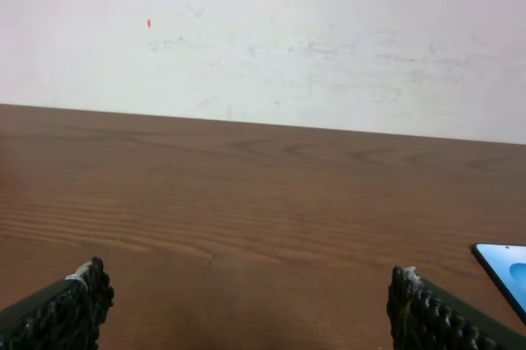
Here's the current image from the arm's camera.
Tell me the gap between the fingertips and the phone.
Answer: Around 36.1 centimeters
